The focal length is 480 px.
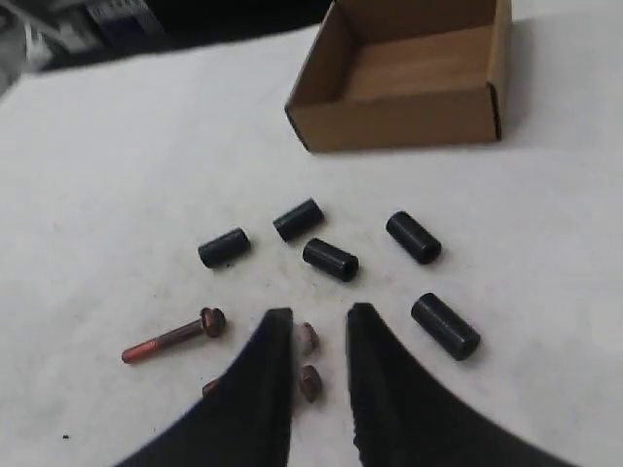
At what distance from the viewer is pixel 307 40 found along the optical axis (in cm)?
48.1

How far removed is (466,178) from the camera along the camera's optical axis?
1.014 feet

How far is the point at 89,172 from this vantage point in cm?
45.3

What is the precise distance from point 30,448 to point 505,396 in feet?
0.894

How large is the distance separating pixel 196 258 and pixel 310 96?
0.157 metres

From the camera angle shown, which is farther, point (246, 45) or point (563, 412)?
point (246, 45)

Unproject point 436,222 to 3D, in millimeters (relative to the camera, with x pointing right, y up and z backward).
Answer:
(77, -6, -296)

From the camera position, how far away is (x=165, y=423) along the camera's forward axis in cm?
27.0

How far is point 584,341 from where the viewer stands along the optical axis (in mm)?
229

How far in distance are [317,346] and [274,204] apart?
0.119m

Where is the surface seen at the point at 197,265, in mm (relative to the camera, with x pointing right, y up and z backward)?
(-82, -37, -336)

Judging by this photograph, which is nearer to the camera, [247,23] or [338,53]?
[338,53]

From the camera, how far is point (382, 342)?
0.100m

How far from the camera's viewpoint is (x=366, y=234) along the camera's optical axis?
30.7 centimetres

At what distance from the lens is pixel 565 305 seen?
241 millimetres

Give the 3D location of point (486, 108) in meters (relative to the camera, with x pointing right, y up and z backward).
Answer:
(0.111, 0.067, -0.306)

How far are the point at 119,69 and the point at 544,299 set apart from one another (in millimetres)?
523

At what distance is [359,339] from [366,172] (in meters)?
0.246

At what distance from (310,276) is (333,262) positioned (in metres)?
0.024

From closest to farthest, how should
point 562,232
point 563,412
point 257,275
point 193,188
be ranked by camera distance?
point 563,412 < point 562,232 < point 257,275 < point 193,188

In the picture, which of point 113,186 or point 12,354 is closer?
point 12,354

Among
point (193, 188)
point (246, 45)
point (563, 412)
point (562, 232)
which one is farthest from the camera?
point (246, 45)

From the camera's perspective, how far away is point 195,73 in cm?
51.1
